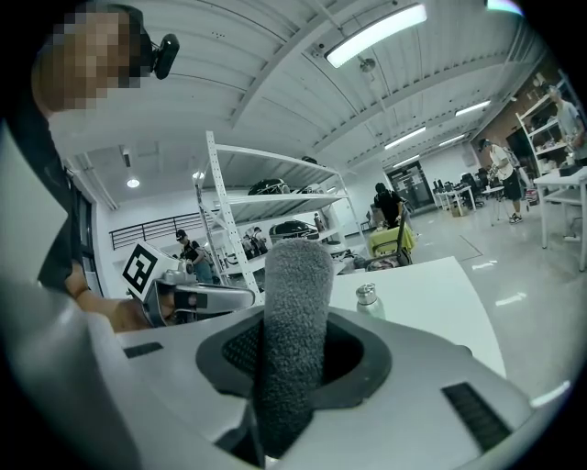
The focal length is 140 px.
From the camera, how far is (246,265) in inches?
29.36

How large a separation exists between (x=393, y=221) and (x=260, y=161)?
2.465 meters

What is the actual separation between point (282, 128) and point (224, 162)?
165.2cm

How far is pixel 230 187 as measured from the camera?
143.5cm

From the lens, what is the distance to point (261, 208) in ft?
4.075

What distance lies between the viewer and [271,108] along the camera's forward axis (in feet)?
5.068

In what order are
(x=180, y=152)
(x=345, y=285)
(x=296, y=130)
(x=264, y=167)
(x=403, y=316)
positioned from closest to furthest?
(x=403, y=316) → (x=345, y=285) → (x=264, y=167) → (x=180, y=152) → (x=296, y=130)

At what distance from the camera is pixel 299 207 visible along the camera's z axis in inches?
68.28

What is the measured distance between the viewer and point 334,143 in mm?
2970

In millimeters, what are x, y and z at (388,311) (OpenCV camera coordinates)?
(306, 251, 376)

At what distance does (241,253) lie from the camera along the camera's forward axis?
74.7 centimetres

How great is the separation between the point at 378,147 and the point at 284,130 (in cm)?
318.1

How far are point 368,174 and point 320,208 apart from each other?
3.845 metres

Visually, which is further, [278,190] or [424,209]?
[424,209]

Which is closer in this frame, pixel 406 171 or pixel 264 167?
pixel 264 167

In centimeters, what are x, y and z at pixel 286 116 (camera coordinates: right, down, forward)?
(-14.6, -187.3, 177.0)

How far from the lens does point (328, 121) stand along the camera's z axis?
6.979 ft

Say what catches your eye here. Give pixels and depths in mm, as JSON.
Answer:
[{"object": "cloth", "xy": [295, 295], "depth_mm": 71}]
